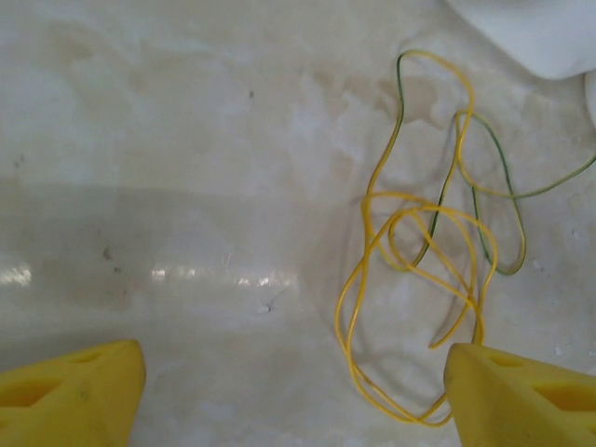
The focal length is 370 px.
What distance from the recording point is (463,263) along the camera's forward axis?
0.190 m

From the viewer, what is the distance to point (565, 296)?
0.230 meters

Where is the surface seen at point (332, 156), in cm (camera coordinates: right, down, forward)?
(1.8, -3.0, 16.0)

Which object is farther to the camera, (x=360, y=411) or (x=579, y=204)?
(x=579, y=204)

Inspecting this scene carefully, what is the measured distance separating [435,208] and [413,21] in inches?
3.90

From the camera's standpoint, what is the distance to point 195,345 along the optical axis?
12.6 cm

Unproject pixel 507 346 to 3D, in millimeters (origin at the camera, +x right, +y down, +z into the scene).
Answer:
(119, 66, 200)

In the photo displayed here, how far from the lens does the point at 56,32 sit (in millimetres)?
116

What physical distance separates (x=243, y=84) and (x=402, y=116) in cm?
8.3

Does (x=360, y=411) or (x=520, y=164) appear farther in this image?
(x=520, y=164)

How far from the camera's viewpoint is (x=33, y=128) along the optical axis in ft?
0.363

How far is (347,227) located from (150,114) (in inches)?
3.53

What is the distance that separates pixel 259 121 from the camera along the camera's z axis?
0.145 meters

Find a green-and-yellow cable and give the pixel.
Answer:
(518, 196)

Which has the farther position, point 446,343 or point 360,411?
point 446,343

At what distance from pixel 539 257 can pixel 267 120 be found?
0.617 ft

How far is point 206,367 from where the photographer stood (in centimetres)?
12.7

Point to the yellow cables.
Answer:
(419, 209)

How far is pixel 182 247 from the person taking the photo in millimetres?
127
